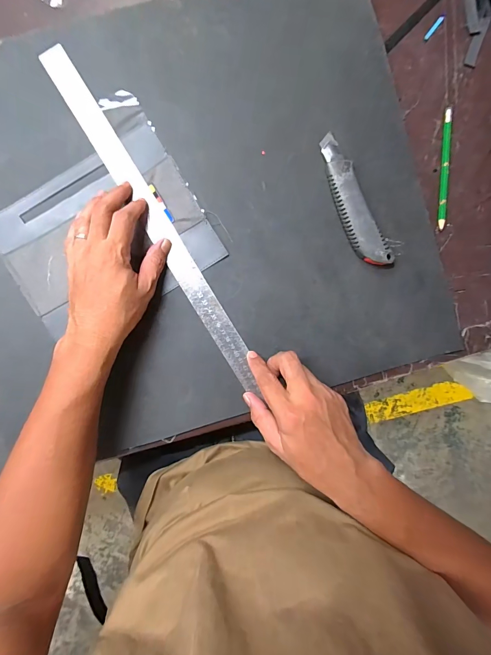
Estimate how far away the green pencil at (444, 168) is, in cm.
37.5
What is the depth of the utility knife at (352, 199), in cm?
36.5
